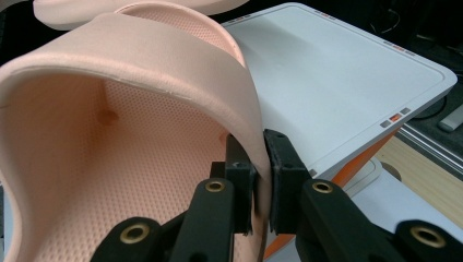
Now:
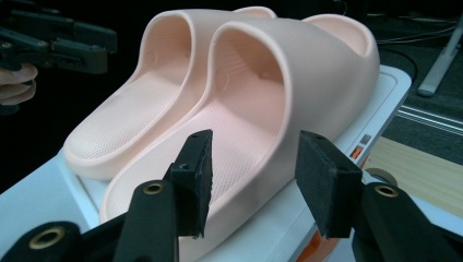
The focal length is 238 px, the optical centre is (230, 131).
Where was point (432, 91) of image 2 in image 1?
[453, 127]
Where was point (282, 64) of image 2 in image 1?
moved
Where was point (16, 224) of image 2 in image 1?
hidden
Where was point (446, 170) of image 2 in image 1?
[448, 182]
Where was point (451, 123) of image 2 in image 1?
[459, 163]
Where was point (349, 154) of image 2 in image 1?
[390, 118]
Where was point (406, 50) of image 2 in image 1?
hidden
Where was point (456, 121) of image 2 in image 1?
out of view
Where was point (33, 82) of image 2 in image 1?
out of view
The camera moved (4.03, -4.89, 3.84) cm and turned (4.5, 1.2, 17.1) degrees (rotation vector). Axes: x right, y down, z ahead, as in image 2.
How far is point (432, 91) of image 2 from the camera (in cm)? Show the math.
Same point in image 1: (453, 127)
Lens distortion: small
Without the rotation = (453, 127) rotated by (-4.5, -1.2, -17.1) degrees = (434, 82)
Disparity in y = 82 − 91 = -9 px, too small to triangulate
Depth by eye ≈ 117.7 cm
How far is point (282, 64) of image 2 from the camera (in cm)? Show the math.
Same point in image 1: it moved, so can't triangulate
Depth by eye ≈ 13.2 cm
